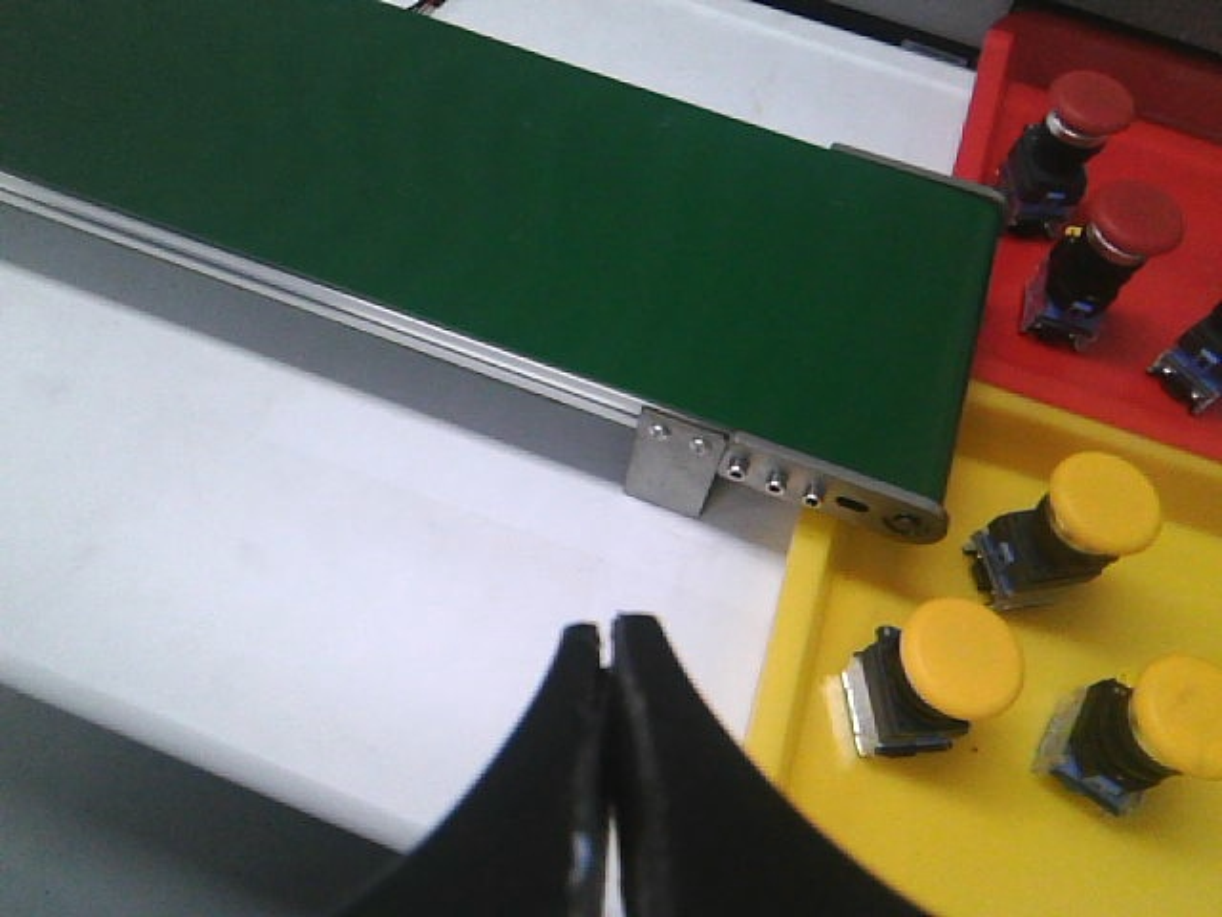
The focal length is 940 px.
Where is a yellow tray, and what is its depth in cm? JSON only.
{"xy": [978, 835], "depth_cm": 33.8}
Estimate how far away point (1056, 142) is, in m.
0.43
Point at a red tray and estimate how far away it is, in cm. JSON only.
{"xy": [1169, 148], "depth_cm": 51.9}
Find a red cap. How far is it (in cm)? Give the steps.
Pixel: (1093, 104)
Endpoints: (1051, 104), (1133, 104)
Span in the image = 1133 - 1051 = 82 px
True span ≈ 3.5 cm
Depth = focal length * true span / span in the image = 940 * 3.5 / 82 = 40.1 cm
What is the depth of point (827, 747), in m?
0.35
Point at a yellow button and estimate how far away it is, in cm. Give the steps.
Pixel: (961, 654)
Endpoints: (902, 659), (1020, 659)
Span in the image = 1020 - 902 = 118 px
True span ≈ 3.6 cm
Depth = focal length * true span / span in the image = 940 * 3.6 / 118 = 28.7 cm
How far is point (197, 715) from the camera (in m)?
0.34
